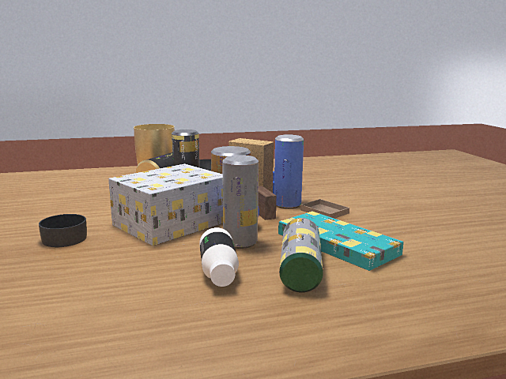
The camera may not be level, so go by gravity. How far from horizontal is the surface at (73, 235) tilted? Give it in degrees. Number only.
87
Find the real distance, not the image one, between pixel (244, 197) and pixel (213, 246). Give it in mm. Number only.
110
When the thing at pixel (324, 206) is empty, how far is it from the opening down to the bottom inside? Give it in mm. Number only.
10
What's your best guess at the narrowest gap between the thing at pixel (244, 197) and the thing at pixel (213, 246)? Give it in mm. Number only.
29
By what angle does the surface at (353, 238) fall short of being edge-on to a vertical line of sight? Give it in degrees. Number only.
90
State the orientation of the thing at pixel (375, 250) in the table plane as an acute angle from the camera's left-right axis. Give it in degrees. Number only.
49
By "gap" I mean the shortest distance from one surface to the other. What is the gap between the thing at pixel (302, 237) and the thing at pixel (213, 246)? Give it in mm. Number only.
53
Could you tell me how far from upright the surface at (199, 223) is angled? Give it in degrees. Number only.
0
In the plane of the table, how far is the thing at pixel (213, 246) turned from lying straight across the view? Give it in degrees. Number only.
81
